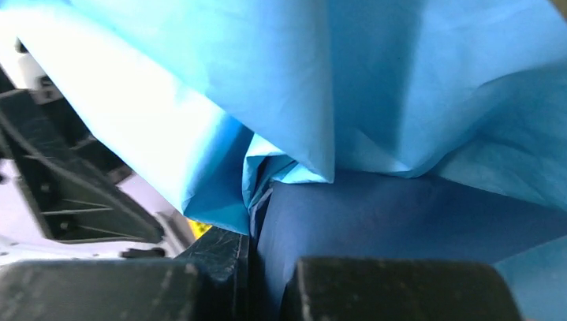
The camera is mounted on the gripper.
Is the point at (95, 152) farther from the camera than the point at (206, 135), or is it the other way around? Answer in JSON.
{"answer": "point at (95, 152)"}
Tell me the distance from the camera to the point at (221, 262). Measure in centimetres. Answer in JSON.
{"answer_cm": 7.6}
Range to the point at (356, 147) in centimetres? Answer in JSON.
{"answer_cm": 10.9}
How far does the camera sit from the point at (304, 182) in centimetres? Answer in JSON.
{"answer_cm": 9.7}
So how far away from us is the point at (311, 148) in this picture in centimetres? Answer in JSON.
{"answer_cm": 8.6}
